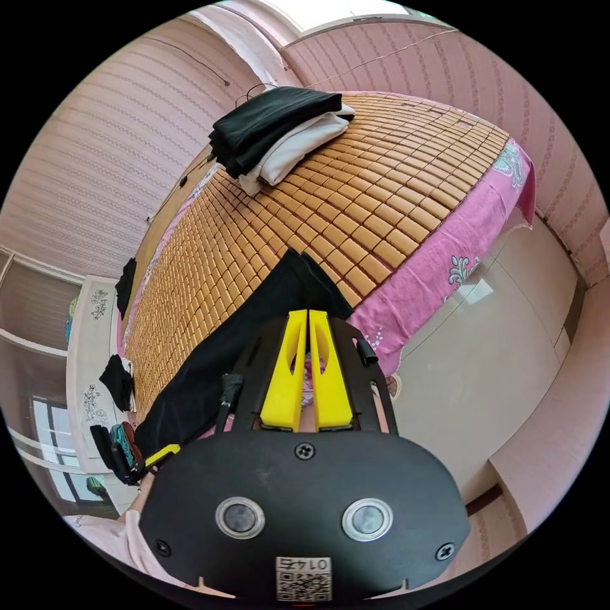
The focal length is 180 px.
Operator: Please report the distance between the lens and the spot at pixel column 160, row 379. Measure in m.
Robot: approximately 0.470 meters
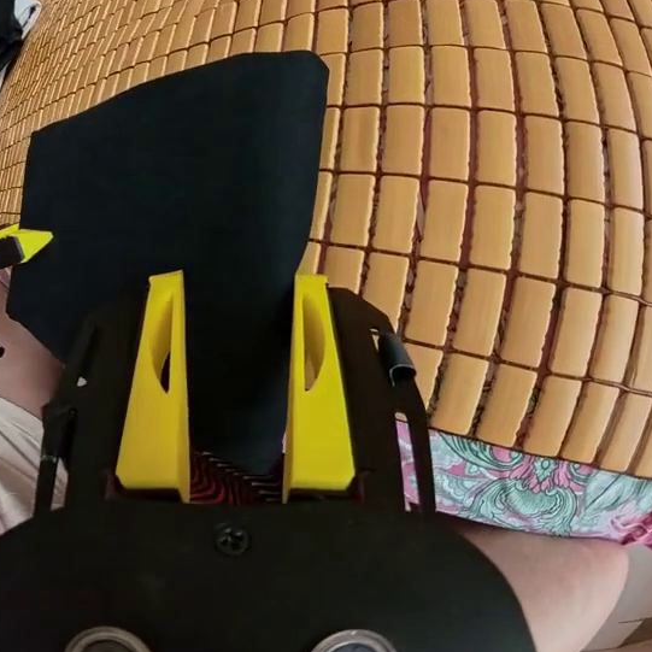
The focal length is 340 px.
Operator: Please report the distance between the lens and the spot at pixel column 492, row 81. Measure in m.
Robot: approximately 0.147 meters
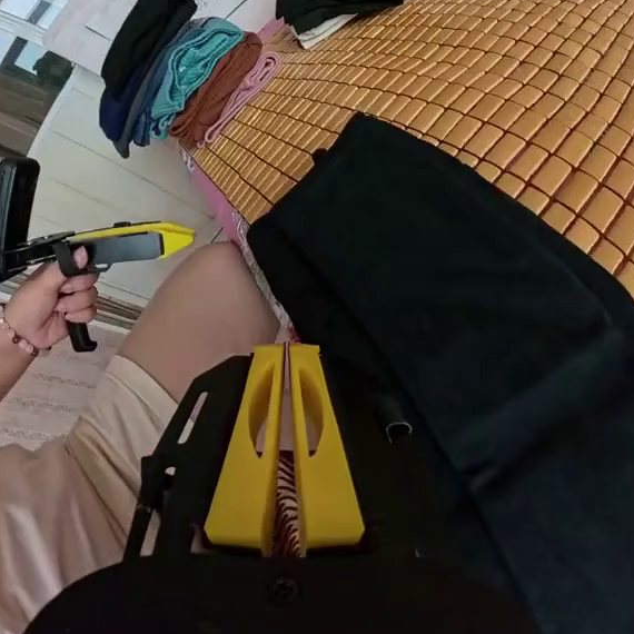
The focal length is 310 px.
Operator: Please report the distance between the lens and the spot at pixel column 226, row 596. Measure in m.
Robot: approximately 0.038 meters
